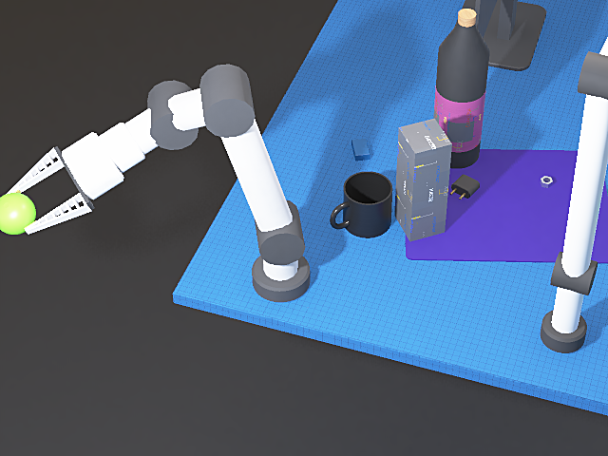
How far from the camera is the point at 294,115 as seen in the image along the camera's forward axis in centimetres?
257.5

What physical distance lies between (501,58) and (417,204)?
0.54m

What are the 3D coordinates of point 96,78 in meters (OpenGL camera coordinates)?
(-0.605, 0.436, -3.958)

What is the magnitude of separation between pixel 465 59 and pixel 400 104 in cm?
31.9

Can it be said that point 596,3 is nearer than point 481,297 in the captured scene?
No

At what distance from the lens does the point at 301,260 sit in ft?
7.40

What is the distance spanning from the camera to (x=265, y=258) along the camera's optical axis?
2.17 meters

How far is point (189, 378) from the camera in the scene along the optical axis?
3.16 m

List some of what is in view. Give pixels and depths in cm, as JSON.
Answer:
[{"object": "charger", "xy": [465, 186], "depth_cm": 239.6}, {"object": "mug", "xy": [365, 205], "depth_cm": 228.6}]

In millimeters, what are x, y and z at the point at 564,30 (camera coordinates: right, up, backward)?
(528, 399, -2750)

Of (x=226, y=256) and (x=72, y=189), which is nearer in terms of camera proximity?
(x=226, y=256)

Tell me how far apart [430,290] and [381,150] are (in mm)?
356

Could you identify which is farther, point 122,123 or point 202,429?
point 202,429

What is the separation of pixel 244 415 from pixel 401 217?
92.0 centimetres

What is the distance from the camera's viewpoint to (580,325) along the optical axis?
214.8cm

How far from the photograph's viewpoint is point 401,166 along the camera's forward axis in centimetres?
226.9

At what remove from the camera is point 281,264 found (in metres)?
2.18

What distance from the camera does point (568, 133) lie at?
2527 mm
